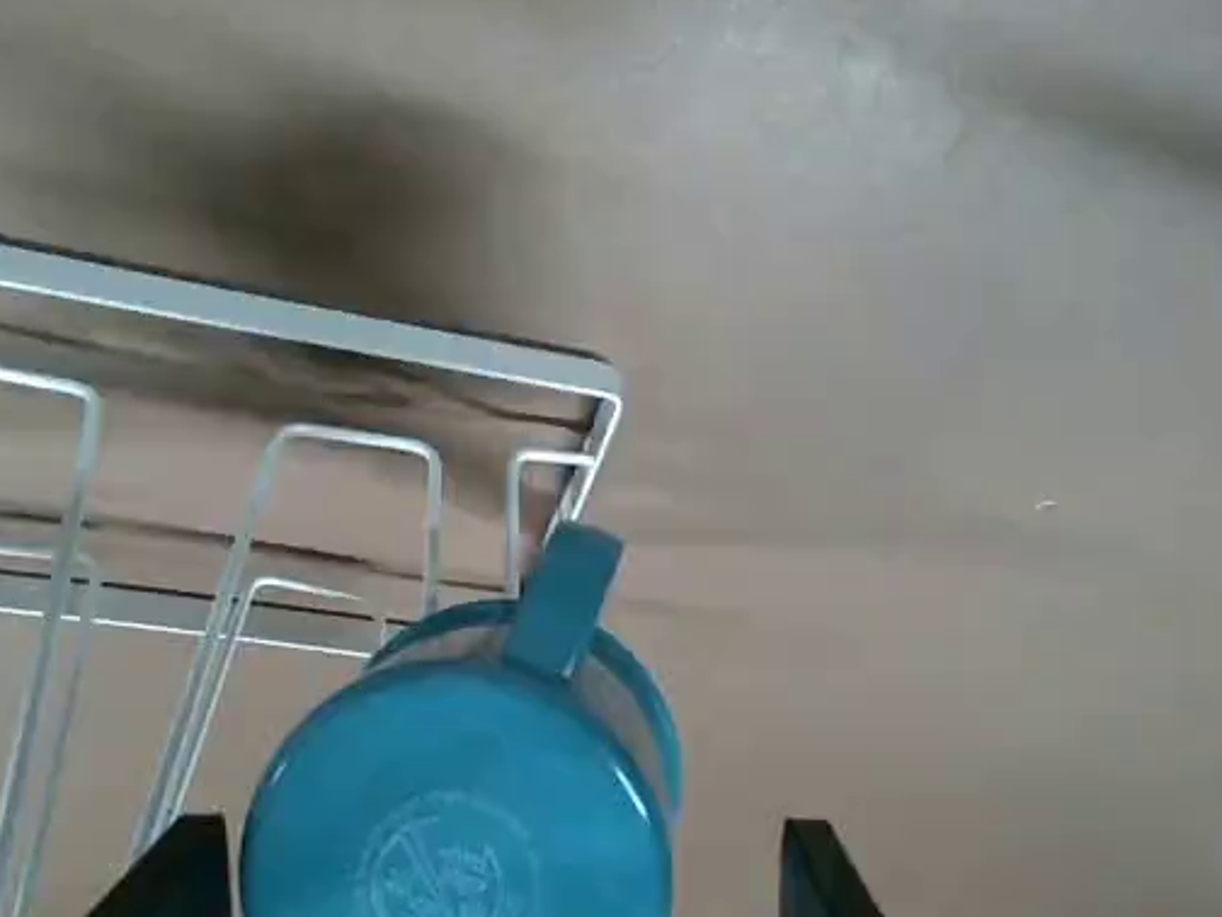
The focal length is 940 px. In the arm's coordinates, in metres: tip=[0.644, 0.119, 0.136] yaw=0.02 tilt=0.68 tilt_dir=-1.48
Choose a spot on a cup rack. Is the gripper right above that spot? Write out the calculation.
Cup rack: at (105, 610)
Where the gripper would land: (509, 832)
Error right in the image ≈ -0.139 m
Error up in the image ≈ -0.097 m (measured parallel to the ground, though from here the point appears above the landing spot)
Image right, in the arm's axes = (cos(yaw), sin(yaw)) = (cos(0.02), sin(0.02)) = (1.000, 0.020)
Image up, in the arm's axes = (-sin(yaw), cos(yaw)) = (-0.020, 1.000)
Move = error right · image right + error up · image up = -0.139 · (1.000, 0.020) + (-0.097) · (-0.020, 1.000) = (-0.137, -0.100) m
New position = tip + move = (0.644, 0.119) + (-0.137, -0.100) = (0.507, 0.019) m
Distance to move = √((-0.137)² + (-0.100)²) = 0.170 m
Lined up (within 0.02 m)? 0.170 ≥ 0.02, so no
